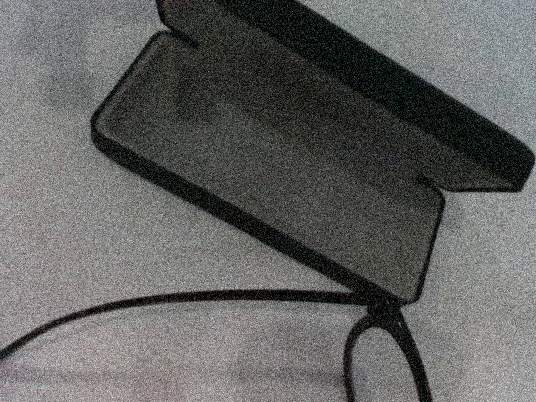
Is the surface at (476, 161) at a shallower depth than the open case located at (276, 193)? yes
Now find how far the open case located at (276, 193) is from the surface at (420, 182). 9.0 cm
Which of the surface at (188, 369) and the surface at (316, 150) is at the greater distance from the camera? the surface at (316, 150)
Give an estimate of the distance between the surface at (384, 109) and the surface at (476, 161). 4.4 cm
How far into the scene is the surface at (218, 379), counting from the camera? 22.0 cm
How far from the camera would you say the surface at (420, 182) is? 28.9 cm
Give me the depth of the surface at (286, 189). 25.7 cm
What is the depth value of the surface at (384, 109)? 21.0 cm
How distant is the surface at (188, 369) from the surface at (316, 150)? 12.7 cm
